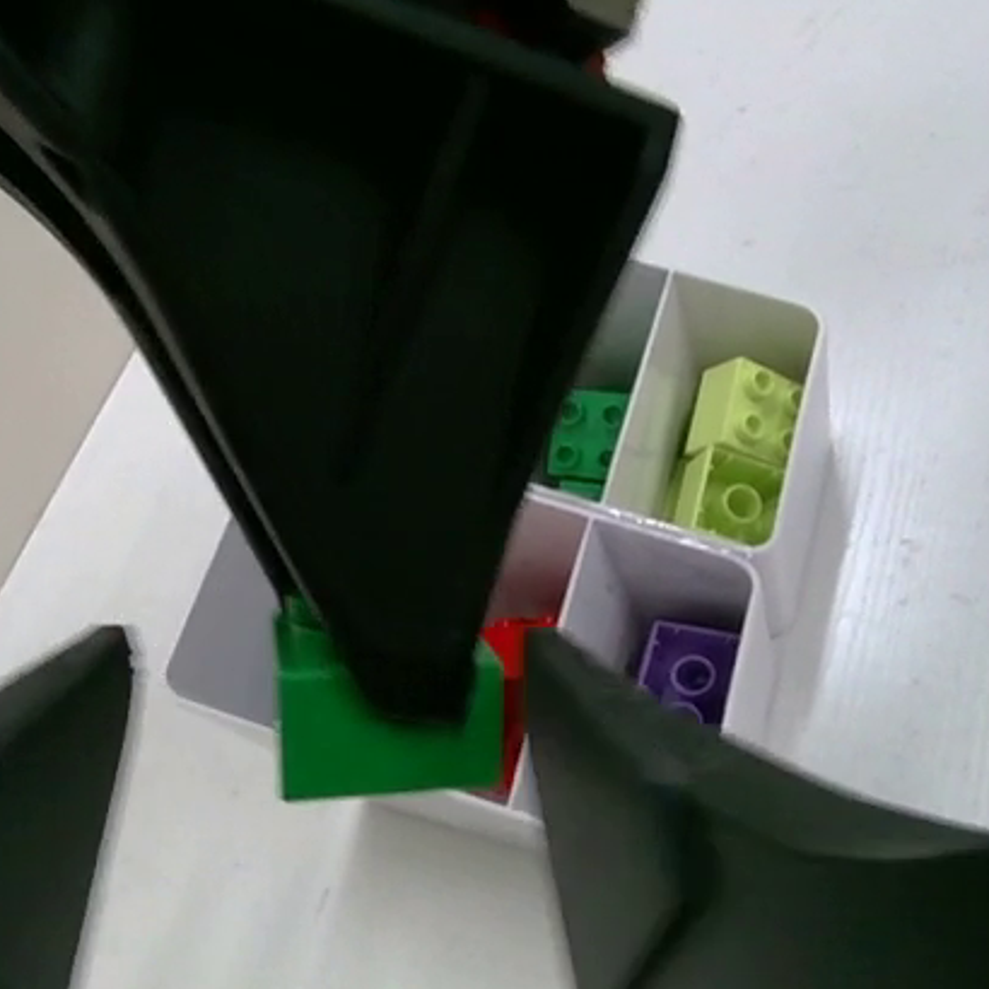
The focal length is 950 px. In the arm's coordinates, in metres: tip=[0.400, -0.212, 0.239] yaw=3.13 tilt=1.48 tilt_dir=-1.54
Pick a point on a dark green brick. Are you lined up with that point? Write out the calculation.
Dark green brick: at (382, 729)
Going straight down, the gripper lands at: (319, 646)
Gap right in the picture ≈ 0.013 m
Gap up in the picture ≈ -0.018 m
Picture right, in the arm's axes = (cos(yaw), sin(yaw)) = (cos(3.13), sin(3.13)) = (-1.000, 0.012)
Picture up, in the arm's axes = (-sin(yaw), cos(yaw)) = (-0.012, -1.000)
Move = gap right · picture right + gap up · picture up = 0.013 · (-1.000, 0.012) + (-0.018) · (-0.012, -1.000) = (-0.013, 0.018) m
Goal = tip + move = (0.400, -0.212) + (-0.013, 0.018) = (0.387, -0.194) m
Distance to move = √((-0.013)² + 0.018²) = 0.022 m
Lined up (within 0.02 m)? 0.022 ≥ 0.02, so no
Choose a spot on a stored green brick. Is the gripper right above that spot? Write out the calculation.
Stored green brick: at (587, 435)
Going straight down, the gripper lands at: (319, 646)
Gap right in the picture ≈ 0.021 m
Gap up in the picture ≈ 0.152 m
Picture right, in the arm's axes = (cos(yaw), sin(yaw)) = (cos(3.13), sin(3.13)) = (-1.000, 0.012)
Picture up, in the arm's axes = (-sin(yaw), cos(yaw)) = (-0.012, -1.000)
Move = gap right · picture right + gap up · picture up = 0.021 · (-1.000, 0.012) + 0.152 · (-0.012, -1.000) = (-0.023, -0.152) m
Goal = tip + move = (0.400, -0.212) + (-0.023, -0.152) = (0.377, -0.364) m
Distance to move = √((-0.023)² + (-0.152)²) = 0.154 m
Lined up (within 0.02 m)? 0.154 ≥ 0.02, so no
